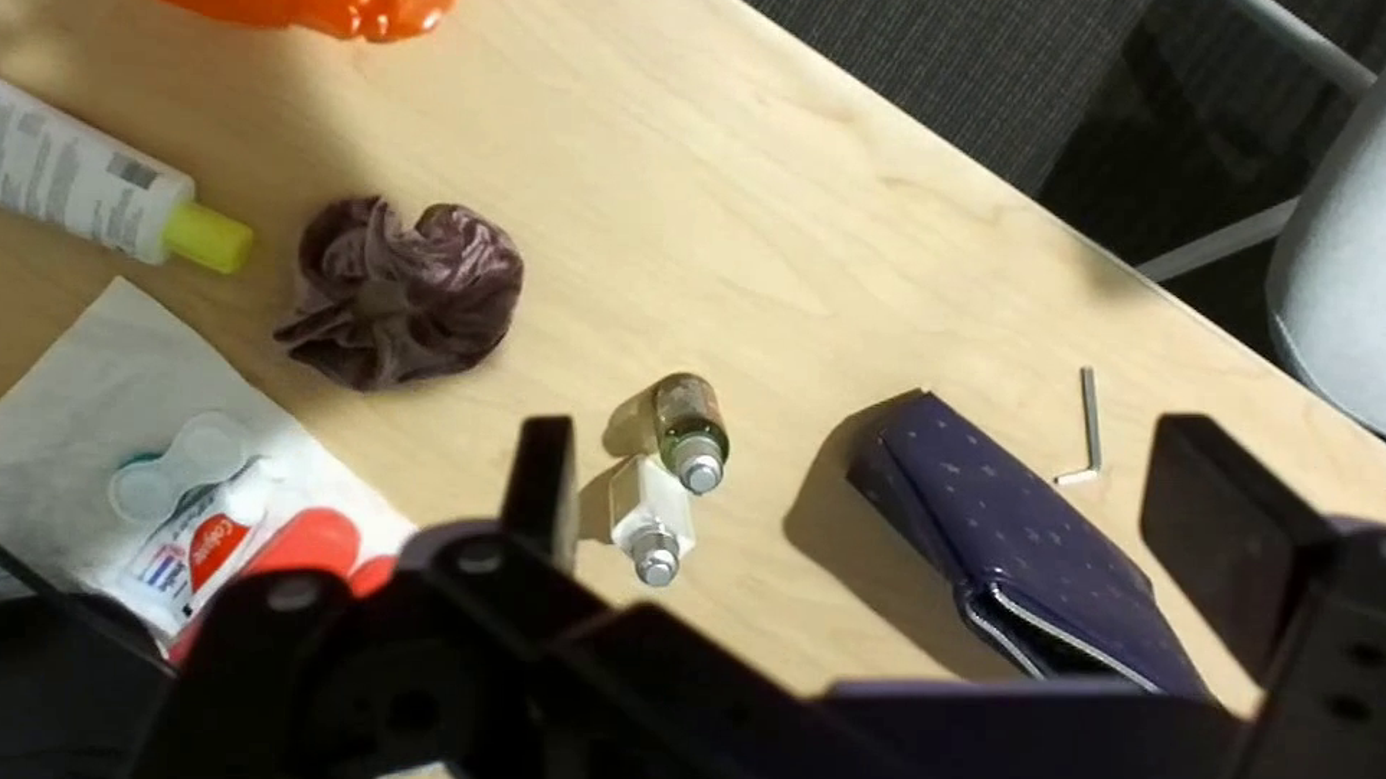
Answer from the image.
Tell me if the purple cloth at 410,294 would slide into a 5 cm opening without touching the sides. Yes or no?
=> No
